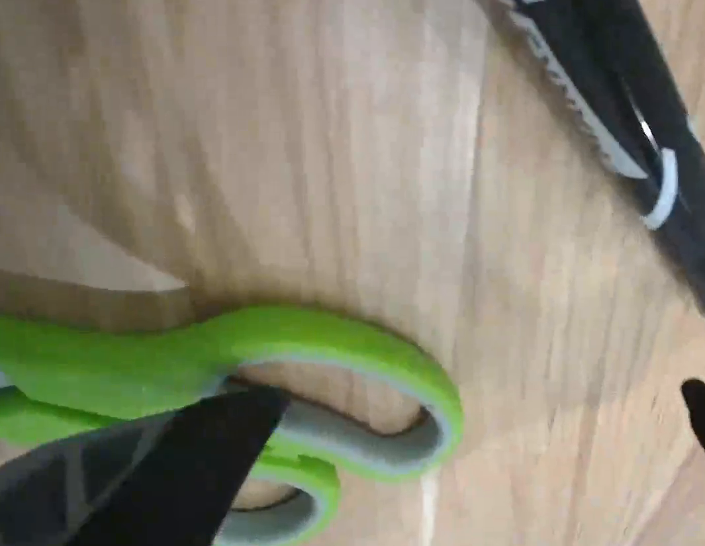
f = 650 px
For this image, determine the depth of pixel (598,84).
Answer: 94 millimetres
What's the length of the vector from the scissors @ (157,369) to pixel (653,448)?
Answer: 170 millimetres
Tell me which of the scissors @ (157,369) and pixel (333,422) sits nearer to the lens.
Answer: the scissors @ (157,369)
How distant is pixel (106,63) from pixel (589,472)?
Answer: 190 millimetres
